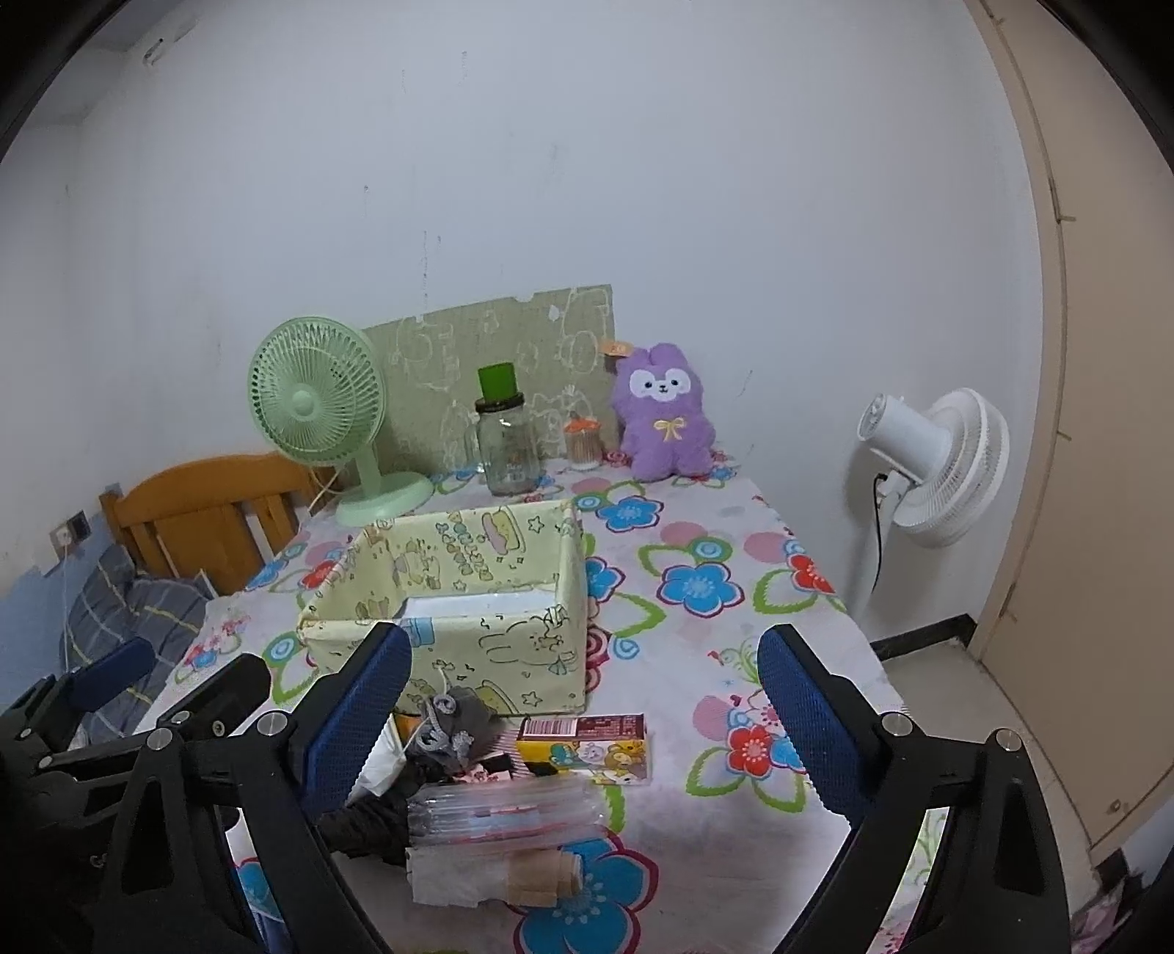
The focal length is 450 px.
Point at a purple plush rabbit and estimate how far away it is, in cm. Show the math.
Location: (662, 414)
Edges: (619, 421), (704, 406)
Apparent size = √((704 − 619)² + (421 − 406)²) = 86 px
True size ≈ 12.8 cm
Depth = focal length × true size ÷ apparent size = 450 × 12.8 ÷ 86 = 67.0 cm
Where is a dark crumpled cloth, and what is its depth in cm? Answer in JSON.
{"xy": [367, 814], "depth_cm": 19.0}
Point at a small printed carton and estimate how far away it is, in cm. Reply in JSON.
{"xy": [583, 750], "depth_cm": 22.3}
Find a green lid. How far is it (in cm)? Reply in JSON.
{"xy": [498, 383], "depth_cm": 60.0}
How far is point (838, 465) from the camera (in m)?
0.789
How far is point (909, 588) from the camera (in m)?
0.941
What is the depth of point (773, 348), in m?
0.699
